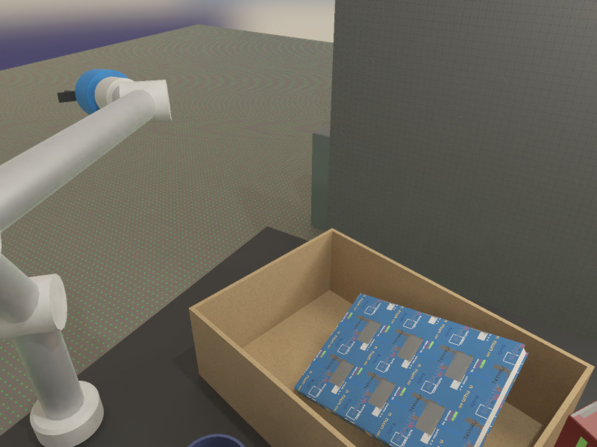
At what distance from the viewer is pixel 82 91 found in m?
0.782

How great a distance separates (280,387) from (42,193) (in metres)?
0.293

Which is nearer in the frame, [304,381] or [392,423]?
[392,423]

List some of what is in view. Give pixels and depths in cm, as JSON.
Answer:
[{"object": "book", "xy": [412, 376], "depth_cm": 55.0}]

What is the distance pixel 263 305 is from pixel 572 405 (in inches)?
15.37

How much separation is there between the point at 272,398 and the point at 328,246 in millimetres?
288

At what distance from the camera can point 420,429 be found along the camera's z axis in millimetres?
501

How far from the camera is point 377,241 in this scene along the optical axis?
1.189m

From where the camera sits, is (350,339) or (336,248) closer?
(350,339)

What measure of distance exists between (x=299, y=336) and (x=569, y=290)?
0.606 meters

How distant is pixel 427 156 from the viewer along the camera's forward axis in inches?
40.04

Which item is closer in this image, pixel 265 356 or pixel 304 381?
pixel 304 381

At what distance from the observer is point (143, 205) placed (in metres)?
2.356

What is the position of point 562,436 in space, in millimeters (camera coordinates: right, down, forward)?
(206, 166, 381)

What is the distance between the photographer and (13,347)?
1582 millimetres

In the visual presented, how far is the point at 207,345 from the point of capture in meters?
0.601

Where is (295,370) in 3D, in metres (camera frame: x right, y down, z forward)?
(-0.005, 0.201, 0.665)

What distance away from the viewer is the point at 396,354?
1.908 ft
